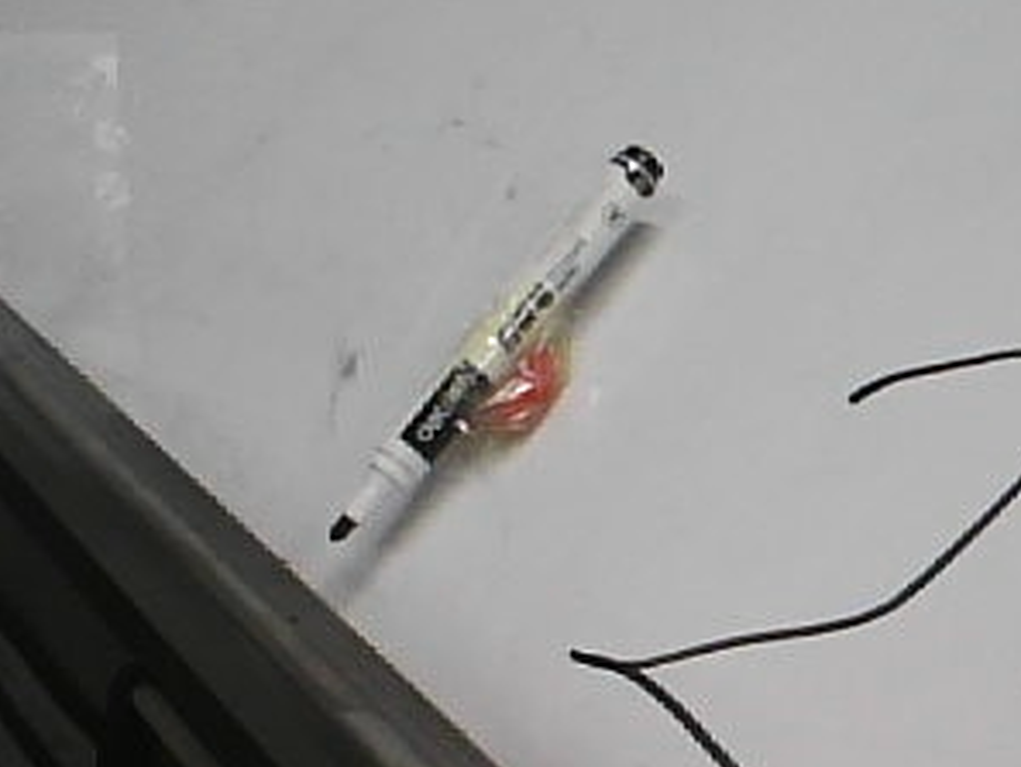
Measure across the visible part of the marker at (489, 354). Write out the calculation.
Real size ≈ 13.7 cm
Opposite edges: (336, 541), (653, 156)
Apparent size = √((653 − 336)² + (541 − 156)²) = 499 px
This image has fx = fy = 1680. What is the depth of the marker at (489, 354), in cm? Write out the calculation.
Depth = focal length × real size ÷ apparent size = 1680 × 13.7 ÷ 499 = 46.1 cm
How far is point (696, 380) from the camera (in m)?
0.438
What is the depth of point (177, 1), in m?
0.705
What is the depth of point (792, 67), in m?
0.494
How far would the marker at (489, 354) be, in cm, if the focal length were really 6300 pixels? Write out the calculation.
Depth = focal length × real size ÷ apparent size = 6300 × 13.7 ÷ 499 = 173.0 cm
